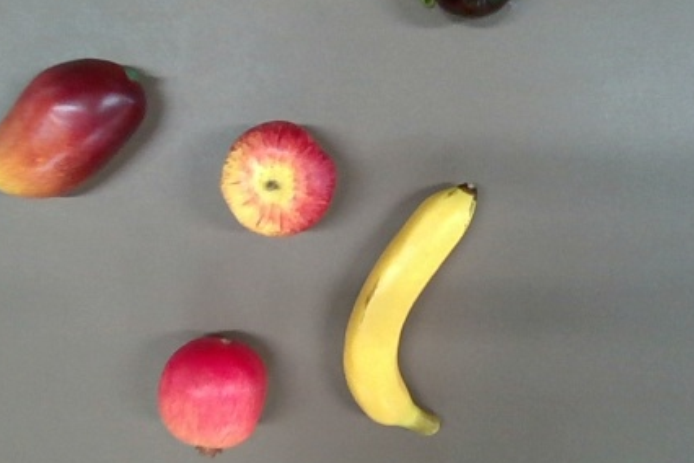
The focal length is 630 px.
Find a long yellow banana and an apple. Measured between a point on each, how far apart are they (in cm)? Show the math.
Long yellow banana: at (430, 233), depth: about 42.6 cm
Apple: at (279, 176), depth: about 39.1 cm
Offset in the image plane: about 10.5 cm
Depth offset = 42.6 - 39.1 = 3.5 cm
Straight-line distance = sqrt(offset in the image plane^2 + depth offset^2) = sqrt(10.5^2 + 3.5^2) = 11.1 cm
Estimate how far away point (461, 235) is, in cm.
44.9
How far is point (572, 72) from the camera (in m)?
0.433
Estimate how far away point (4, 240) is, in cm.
46.7
